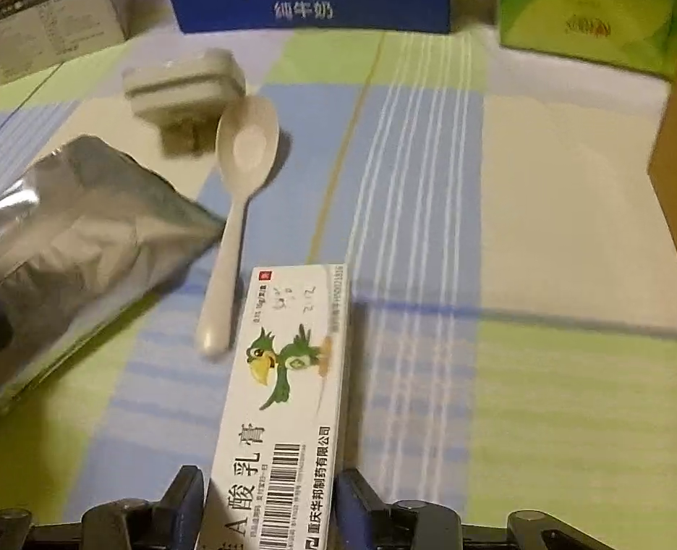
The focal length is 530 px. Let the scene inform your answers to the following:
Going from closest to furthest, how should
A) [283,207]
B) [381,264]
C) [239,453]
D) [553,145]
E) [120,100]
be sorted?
[239,453] < [381,264] < [283,207] < [553,145] < [120,100]

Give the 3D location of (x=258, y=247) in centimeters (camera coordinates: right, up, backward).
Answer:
(-3.6, 1.3, -24.6)

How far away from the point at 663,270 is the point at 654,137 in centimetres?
11.5

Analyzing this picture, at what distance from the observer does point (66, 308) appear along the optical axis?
0.20 metres

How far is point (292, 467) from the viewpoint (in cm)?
12.4

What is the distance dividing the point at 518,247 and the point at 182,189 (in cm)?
17.2

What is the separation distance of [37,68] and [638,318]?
1.607 feet

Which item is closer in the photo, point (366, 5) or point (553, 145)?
point (553, 145)

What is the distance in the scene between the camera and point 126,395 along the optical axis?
200mm

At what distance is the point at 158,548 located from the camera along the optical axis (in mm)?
84

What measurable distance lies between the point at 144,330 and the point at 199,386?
0.134ft

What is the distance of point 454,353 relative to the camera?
0.20 meters

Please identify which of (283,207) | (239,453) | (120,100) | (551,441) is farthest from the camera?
(120,100)

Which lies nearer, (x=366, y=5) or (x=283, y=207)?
(x=283, y=207)

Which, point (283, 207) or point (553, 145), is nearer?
point (283, 207)

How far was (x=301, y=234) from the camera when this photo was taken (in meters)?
0.25

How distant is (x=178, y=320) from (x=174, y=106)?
0.12 metres

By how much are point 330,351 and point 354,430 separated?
50mm

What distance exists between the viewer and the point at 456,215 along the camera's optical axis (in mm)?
251

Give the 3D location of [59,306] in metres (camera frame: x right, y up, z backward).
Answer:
(-0.114, -0.011, -0.201)

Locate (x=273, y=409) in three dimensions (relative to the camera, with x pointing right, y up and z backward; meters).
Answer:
(-0.017, -0.035, -0.137)

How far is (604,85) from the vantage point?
1.072 feet

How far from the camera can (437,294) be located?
8.74 inches
